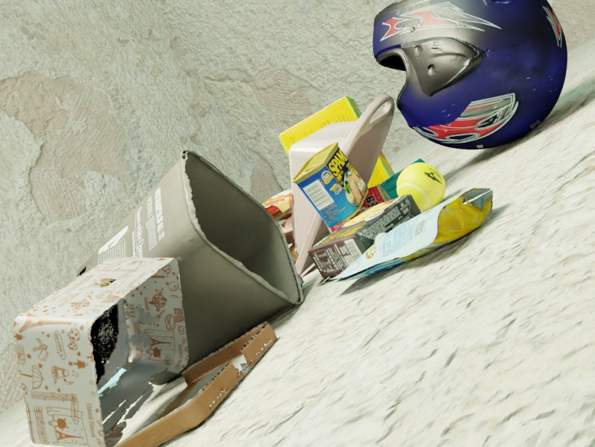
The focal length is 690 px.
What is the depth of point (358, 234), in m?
0.841
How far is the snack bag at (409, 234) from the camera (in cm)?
70.0
